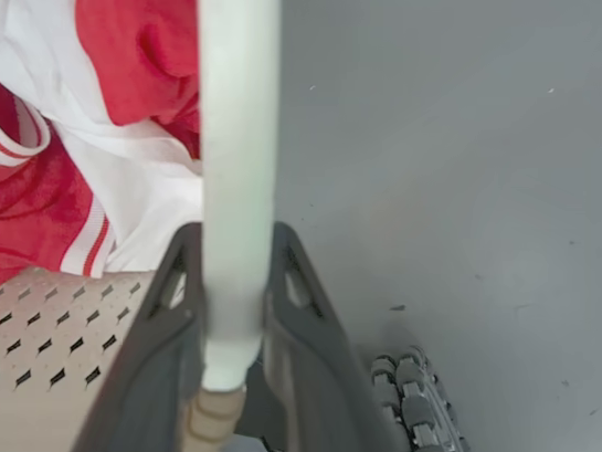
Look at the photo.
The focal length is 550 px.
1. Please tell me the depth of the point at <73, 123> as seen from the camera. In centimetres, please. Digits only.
16.7
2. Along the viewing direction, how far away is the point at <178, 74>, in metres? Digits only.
0.161
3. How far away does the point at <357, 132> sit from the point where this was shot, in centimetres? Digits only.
44.3
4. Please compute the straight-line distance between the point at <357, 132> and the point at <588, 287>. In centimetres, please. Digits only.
22.7
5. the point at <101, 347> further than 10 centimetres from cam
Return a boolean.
true
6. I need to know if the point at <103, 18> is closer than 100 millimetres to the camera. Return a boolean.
false
